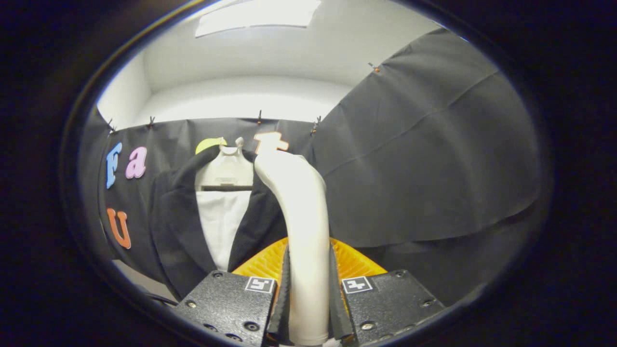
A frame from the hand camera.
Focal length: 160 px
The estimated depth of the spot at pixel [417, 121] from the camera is 0.32 meters.
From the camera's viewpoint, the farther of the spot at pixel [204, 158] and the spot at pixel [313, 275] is the spot at pixel [204, 158].
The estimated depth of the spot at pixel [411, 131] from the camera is 0.35 meters.
